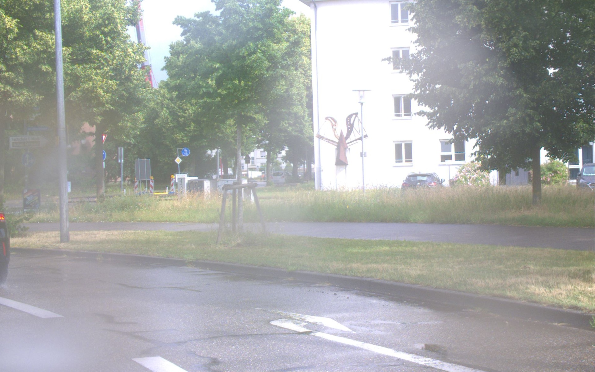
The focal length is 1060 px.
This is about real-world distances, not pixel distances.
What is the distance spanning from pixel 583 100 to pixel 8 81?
1385cm

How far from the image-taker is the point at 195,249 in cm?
1973

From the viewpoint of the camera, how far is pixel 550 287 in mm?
12301

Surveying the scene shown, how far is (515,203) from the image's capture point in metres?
27.6

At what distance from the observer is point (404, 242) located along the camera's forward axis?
2052 centimetres

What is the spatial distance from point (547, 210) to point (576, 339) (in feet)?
53.5

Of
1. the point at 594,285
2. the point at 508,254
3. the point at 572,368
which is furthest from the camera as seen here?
the point at 508,254

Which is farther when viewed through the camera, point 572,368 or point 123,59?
point 123,59

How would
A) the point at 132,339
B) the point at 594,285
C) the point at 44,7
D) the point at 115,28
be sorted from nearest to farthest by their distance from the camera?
the point at 132,339
the point at 594,285
the point at 44,7
the point at 115,28

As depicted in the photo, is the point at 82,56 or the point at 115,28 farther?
the point at 82,56

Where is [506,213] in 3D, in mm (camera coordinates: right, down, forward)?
(5013, 728, 25240)

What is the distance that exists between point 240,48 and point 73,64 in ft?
23.1

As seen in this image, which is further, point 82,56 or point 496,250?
point 82,56

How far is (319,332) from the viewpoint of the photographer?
401 inches

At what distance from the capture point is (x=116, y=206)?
122 feet

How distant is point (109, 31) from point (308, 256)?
11319 mm

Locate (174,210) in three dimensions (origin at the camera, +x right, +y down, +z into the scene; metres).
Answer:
(-3.90, 0.90, 34.18)

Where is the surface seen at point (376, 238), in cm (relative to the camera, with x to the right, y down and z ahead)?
(164, 112, 2133)

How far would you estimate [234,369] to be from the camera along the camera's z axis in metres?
8.15

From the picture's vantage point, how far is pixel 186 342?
9728 mm

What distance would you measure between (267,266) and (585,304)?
6.57m

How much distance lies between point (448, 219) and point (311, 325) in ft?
50.4

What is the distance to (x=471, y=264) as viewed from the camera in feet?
51.9
